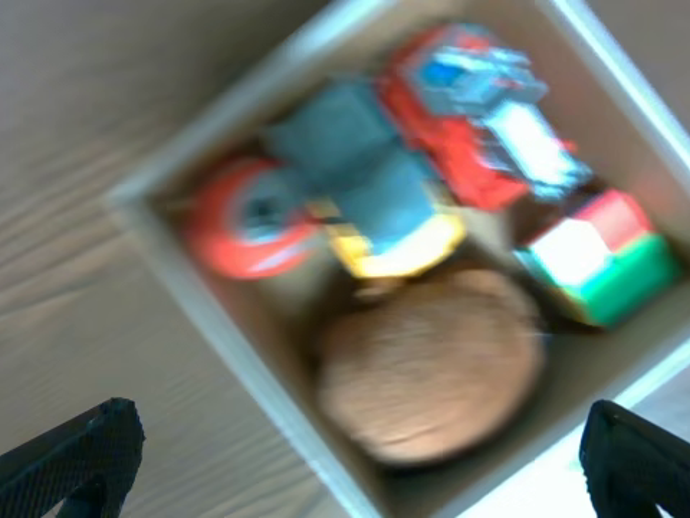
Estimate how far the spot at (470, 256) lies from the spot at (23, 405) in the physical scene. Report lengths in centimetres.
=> Approx. 29.6 centimeters
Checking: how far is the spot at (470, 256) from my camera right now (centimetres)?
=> Approx. 27.7 centimeters
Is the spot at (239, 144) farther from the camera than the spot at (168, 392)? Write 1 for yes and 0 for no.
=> 0
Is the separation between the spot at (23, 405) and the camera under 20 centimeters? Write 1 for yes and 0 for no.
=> 0
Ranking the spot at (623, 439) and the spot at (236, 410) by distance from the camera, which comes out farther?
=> The spot at (236, 410)
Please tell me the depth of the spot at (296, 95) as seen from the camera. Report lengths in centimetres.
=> Approx. 21.2 centimeters
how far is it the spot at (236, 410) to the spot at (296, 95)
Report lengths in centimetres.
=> Approx. 19.1 centimeters
